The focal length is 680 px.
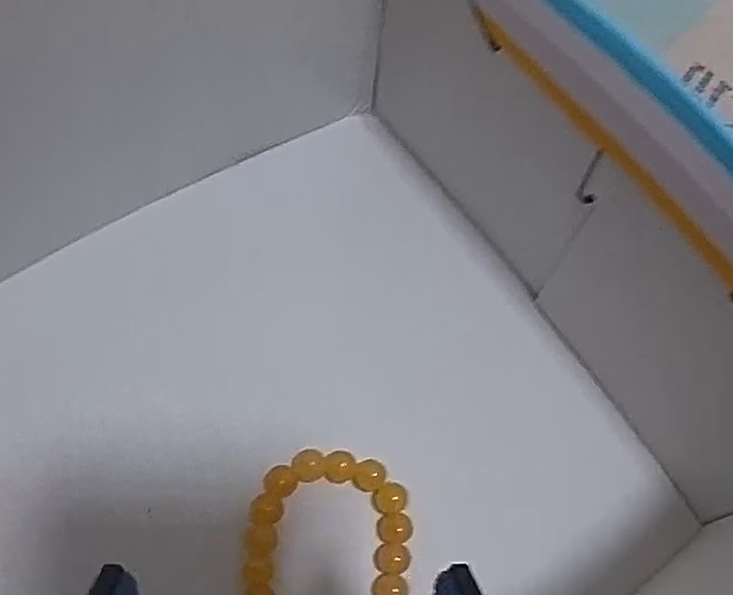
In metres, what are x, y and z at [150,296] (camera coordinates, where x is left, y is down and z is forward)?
(0.079, -0.002, 0.243)

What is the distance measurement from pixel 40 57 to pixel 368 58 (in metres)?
0.136

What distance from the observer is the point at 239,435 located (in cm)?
22.0

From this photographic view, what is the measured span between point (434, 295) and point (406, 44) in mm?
98

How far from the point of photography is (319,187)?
0.904 feet

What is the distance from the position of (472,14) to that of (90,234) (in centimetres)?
16.5

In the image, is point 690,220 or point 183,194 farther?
point 183,194

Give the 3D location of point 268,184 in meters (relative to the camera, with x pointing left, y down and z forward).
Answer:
(0.039, -0.047, 0.274)

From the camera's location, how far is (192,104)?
0.239 m

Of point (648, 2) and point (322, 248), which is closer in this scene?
point (322, 248)

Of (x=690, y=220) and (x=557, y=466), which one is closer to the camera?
(x=690, y=220)

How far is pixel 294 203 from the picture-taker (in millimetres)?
271

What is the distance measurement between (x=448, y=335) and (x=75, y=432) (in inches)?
5.39

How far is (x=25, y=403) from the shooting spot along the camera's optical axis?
21.6 cm

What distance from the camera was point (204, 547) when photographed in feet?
0.653

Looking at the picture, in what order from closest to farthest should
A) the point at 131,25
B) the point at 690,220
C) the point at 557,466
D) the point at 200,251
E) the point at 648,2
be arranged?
the point at 690,220, the point at 131,25, the point at 557,466, the point at 200,251, the point at 648,2

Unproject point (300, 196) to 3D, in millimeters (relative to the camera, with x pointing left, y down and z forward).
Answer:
(26, -41, 273)

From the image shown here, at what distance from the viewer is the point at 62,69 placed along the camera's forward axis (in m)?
0.192

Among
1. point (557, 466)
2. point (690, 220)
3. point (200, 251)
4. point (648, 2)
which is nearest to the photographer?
point (690, 220)

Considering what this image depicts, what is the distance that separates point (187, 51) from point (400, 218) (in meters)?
0.106

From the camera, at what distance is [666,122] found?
16.5cm

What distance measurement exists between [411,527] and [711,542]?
0.102 metres

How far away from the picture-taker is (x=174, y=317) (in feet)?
0.785
